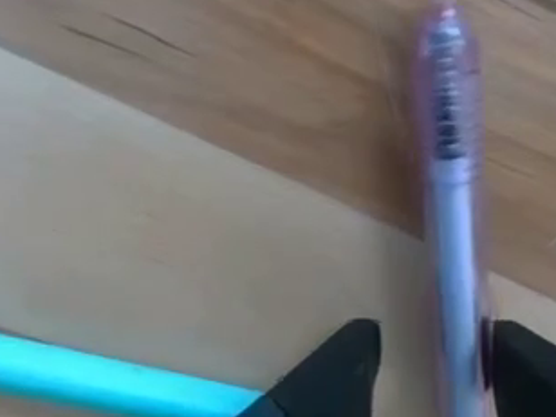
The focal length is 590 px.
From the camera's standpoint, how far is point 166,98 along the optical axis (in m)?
0.092

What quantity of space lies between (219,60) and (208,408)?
2.34 inches

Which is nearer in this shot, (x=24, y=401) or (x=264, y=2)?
(x=264, y=2)

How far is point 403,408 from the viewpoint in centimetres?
10.9

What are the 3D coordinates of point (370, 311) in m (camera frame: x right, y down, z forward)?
(0.017, 0.018, 0.102)

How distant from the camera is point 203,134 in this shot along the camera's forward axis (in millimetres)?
94

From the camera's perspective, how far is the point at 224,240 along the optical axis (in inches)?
3.89

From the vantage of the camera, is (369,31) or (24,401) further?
(24,401)

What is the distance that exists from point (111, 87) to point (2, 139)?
18 millimetres

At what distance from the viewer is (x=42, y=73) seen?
0.091 metres

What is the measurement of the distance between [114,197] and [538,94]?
0.227ft

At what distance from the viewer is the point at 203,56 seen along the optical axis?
9.0 centimetres

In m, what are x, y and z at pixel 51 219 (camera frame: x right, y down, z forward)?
(-0.034, 0.002, 0.098)

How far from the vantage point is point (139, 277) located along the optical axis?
0.101 m

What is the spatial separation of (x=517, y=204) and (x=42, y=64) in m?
0.076

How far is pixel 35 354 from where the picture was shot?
0.340 ft
